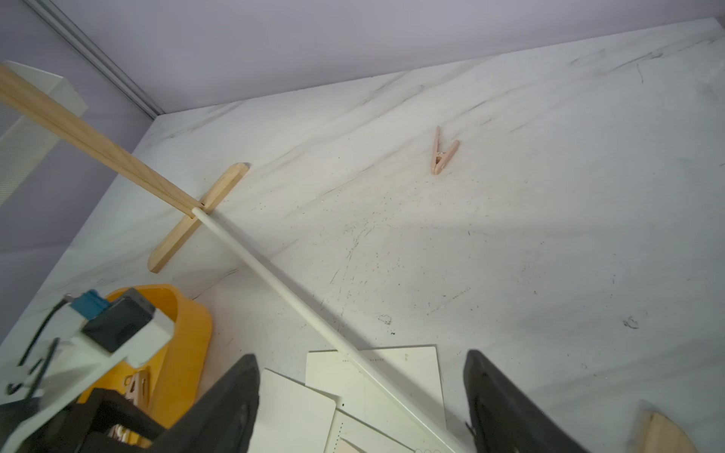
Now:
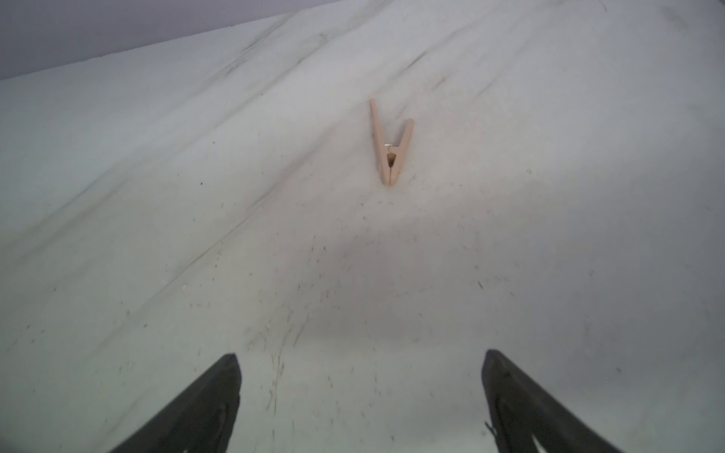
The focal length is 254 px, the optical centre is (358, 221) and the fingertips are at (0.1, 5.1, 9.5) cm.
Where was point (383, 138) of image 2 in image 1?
[438, 149]
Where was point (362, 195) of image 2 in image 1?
[418, 177]
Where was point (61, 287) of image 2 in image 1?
[273, 190]
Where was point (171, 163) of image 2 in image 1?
[327, 146]
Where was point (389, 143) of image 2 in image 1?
[441, 152]
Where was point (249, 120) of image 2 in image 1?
[369, 129]
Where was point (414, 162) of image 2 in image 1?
[454, 164]
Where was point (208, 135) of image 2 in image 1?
[347, 135]
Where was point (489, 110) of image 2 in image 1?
[514, 142]
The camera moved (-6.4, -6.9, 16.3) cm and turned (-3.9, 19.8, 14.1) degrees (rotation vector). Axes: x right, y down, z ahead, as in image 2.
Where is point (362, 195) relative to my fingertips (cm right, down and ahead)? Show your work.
Match in image 1: (418, 177)
Lens distortion: small
Corrected for the turn = (418, 177) rotated by (3.9, -19.8, -14.1) degrees = (315, 157)
Disparity in x = 315 - 362 = -47 px
Pixels from centre = 315 - 358 = -43 px
Depth = (focal length * move right - pixels from centre * move ahead) / disparity = (254 * (-6.4) - (-43) * 16.3) / (-47) = (-1625.6 - (-700.9)) / (-47) = -924.7 / (-47) = 19.7 cm
Right of the camera ~ 0.3 cm
Down from the camera ~ -1.8 cm
From the fingertips = (right, down, depth) - fingertips = (0.3, -1.8, 19.7) - (0.1, 5.1, 9.5) = (0.2, -6.9, 10.2) cm
Would the fingertips close on that exact spot? no
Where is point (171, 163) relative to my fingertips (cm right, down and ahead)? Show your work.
Match in image 1: (327, 146)
Lens distortion: small, but non-square pixels can throw off triangulation
Estimated depth ~ 23.0 cm
Right of the camera ~ -16.9 cm
Down from the camera ~ -4.9 cm
From the fingertips = (right, down, depth) - fingertips = (-16.9, -4.9, 23.0) - (0.1, 5.1, 9.5) = (-17.0, -10.0, 13.5) cm
Would the fingertips close on that exact spot? no
